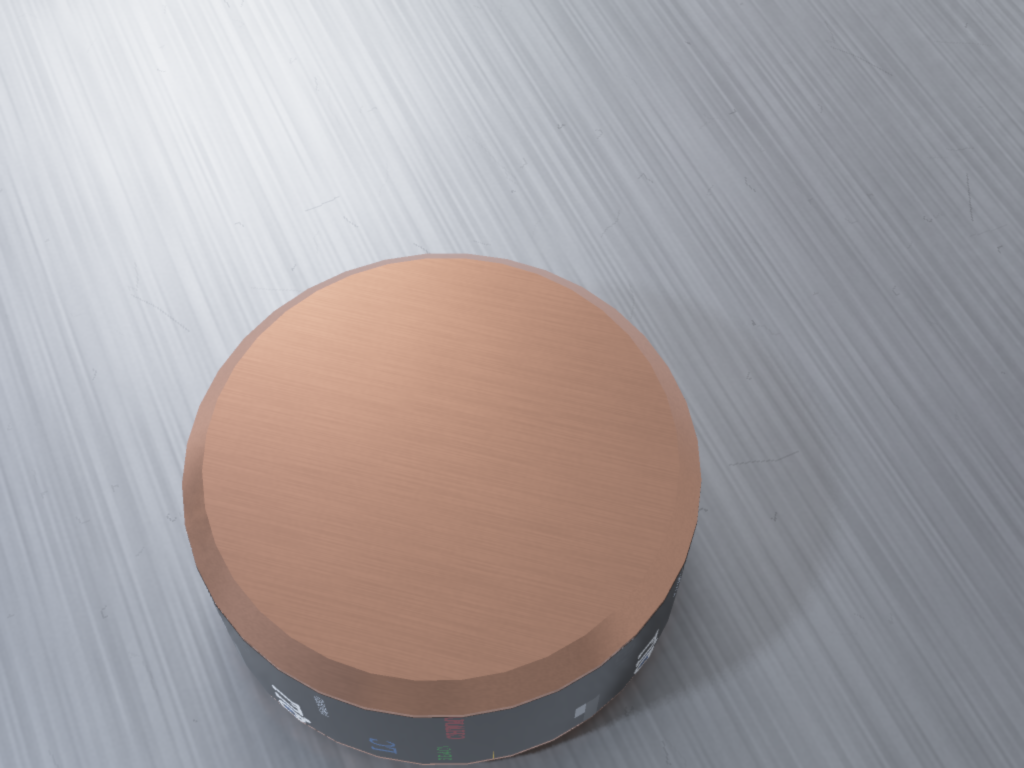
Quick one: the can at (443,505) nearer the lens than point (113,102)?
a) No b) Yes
b
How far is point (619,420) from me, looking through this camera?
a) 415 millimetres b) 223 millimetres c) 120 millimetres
b
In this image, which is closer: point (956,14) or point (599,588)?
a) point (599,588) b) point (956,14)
a
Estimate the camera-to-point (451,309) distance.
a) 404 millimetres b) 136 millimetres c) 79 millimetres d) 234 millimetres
d
